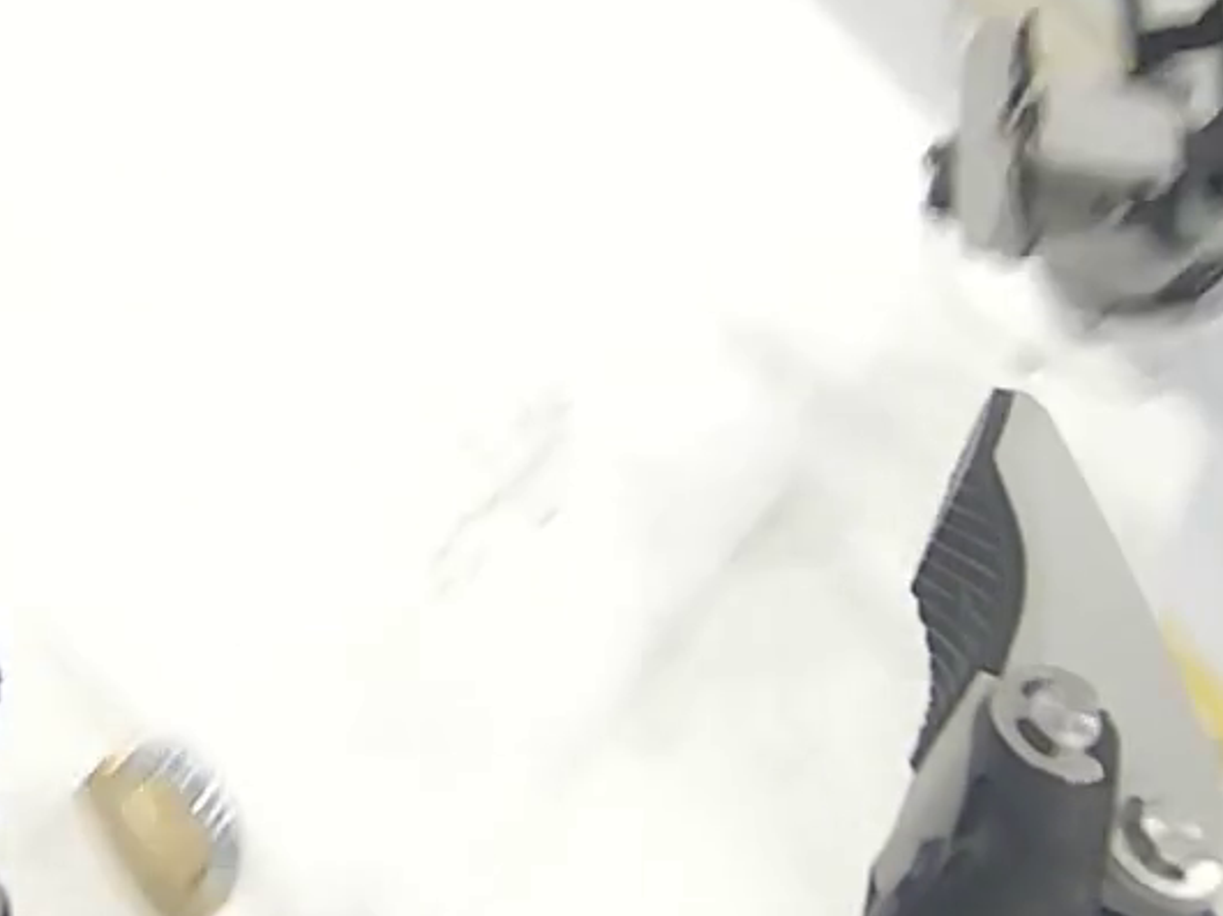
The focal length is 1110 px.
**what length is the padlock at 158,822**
roughly 4.6 cm

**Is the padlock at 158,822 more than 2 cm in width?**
yes

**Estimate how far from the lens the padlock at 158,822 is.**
roughly 26.8 cm

